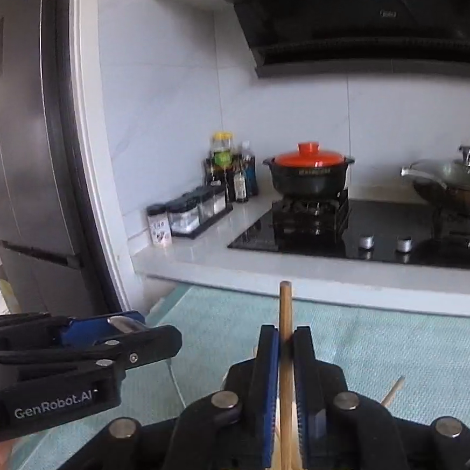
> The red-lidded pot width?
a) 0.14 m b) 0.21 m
b) 0.21 m
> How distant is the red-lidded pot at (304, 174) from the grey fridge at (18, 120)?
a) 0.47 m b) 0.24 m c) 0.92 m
c) 0.92 m
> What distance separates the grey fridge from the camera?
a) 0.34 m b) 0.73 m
b) 0.73 m
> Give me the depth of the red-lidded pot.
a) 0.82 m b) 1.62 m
a) 0.82 m
